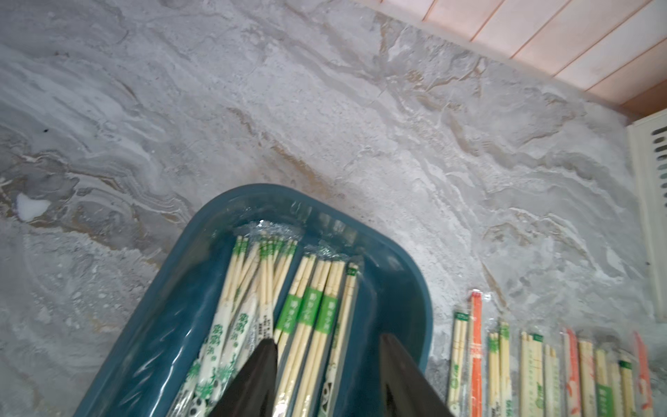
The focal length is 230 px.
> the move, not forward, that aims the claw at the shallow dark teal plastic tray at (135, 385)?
Adjust 0.126 m left and 0.075 m down.
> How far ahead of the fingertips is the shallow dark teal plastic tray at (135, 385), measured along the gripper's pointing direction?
0.026 m along the approach axis.
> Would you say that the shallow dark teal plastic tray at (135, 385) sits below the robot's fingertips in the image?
Yes.
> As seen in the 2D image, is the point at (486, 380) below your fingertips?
Yes.
